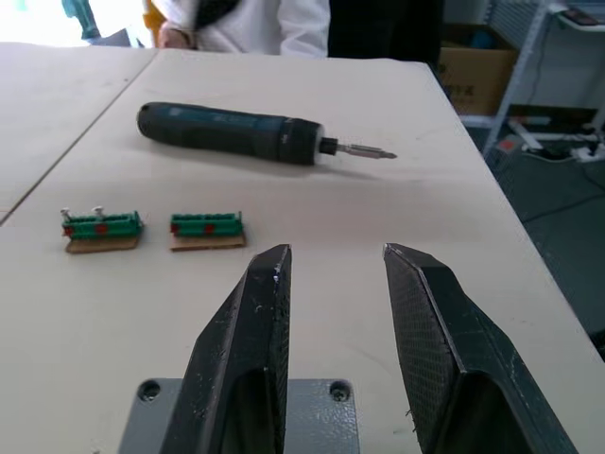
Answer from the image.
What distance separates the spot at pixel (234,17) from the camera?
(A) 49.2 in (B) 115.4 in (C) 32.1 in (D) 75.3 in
(C)
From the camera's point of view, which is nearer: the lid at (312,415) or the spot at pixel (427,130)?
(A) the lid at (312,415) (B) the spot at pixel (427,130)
(A)
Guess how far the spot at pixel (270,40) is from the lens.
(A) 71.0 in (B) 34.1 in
(B)
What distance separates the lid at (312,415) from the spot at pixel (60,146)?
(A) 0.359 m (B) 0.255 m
(A)
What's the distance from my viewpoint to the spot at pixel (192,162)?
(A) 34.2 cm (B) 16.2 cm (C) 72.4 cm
(A)
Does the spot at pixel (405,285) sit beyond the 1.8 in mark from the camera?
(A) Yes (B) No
(A)
